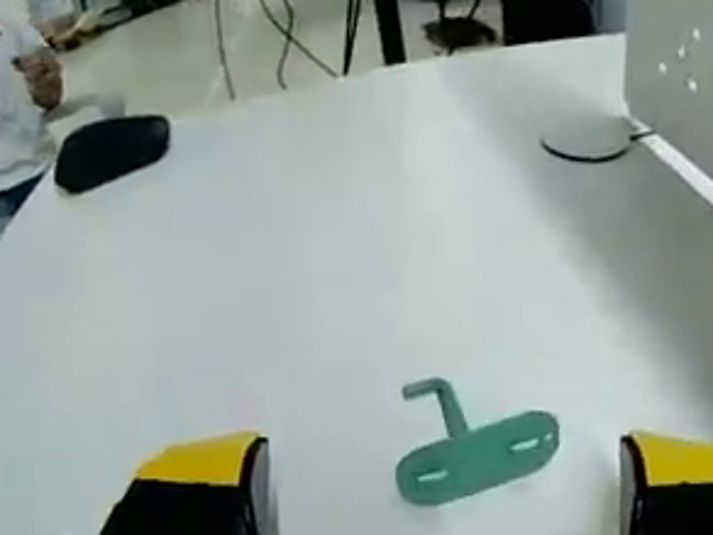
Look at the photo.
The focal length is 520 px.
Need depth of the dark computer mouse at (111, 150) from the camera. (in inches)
The depth is 13.2 in.
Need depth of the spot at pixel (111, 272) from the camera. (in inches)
The depth is 9.8 in.
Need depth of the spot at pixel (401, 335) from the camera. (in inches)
The depth is 7.2 in.
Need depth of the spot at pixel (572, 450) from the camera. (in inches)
The depth is 5.2 in.
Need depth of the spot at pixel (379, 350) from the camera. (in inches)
The depth is 7.1 in.
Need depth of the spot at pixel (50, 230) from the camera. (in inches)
The depth is 12.0 in.
